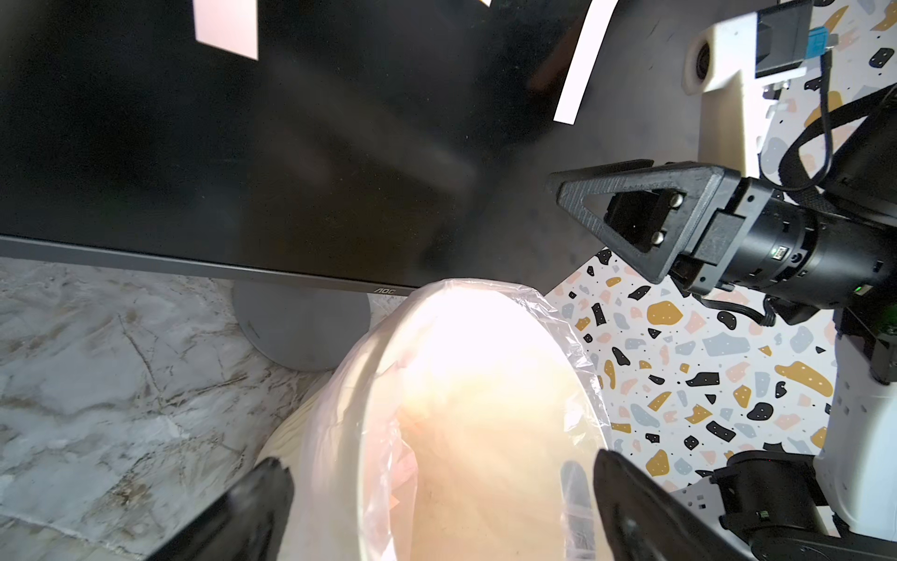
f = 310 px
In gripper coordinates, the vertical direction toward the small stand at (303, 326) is down.
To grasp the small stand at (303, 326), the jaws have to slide left.
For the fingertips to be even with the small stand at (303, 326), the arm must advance 32 cm.
